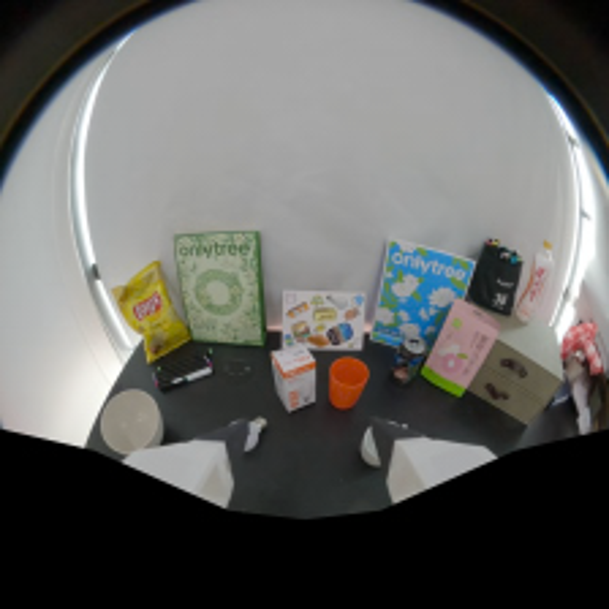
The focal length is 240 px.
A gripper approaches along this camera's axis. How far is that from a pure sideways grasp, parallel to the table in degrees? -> 33 degrees.
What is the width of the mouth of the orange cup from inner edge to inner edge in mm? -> 65 mm.
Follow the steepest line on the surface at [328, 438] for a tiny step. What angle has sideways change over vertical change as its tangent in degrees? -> 90 degrees.
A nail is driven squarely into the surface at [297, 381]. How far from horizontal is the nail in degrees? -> 2 degrees.
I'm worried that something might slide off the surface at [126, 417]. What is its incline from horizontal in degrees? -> 35 degrees.
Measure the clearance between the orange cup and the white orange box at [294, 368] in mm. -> 26 mm.
